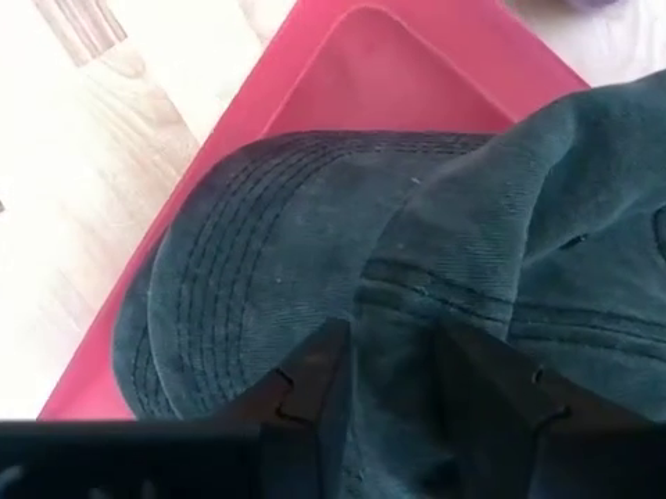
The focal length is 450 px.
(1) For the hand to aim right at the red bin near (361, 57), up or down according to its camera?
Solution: up
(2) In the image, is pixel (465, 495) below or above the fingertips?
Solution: below
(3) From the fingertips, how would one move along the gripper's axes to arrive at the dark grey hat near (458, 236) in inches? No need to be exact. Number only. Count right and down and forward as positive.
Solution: 0, -1, 0
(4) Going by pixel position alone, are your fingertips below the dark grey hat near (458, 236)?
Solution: yes
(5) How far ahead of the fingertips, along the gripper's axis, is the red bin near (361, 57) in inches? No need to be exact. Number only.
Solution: 5
